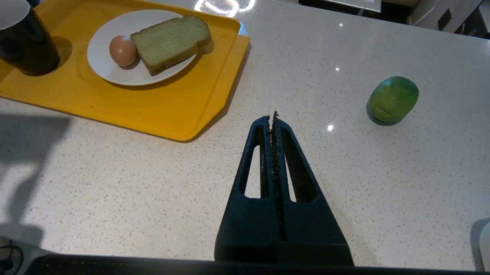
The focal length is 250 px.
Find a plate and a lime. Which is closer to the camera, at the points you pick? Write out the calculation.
Plate: pixel (133, 75), depth ≈ 40.7 cm
Lime: pixel (393, 97), depth ≈ 34.1 cm
Compare the depths: 34.1 < 40.7
Closer to the camera: lime
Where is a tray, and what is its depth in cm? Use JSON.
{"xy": [167, 109], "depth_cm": 38.6}
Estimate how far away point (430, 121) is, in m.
0.398
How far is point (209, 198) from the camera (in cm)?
32.0
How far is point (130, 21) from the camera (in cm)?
46.9
